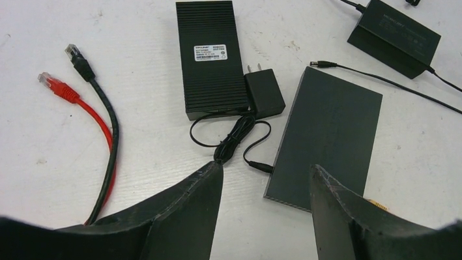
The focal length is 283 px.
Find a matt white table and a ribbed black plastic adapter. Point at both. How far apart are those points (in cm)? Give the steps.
Matt white table: at (129, 15), depth ~ 34.4 cm
Ribbed black plastic adapter: at (209, 55), depth ~ 31.8 cm
Gap in the image plane ~ 11.9 cm
Depth gap = 34.4 - 31.8 = 2.6 cm
Total distance = sqrt(gap in the image plane**2 + depth gap**2) = sqrt(11.9**2 + 2.6**2) = 12.2 cm
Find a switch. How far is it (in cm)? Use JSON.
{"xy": [328, 136], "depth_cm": 31.2}
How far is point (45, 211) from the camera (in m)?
0.268
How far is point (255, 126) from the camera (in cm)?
32.7
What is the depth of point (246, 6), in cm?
37.6
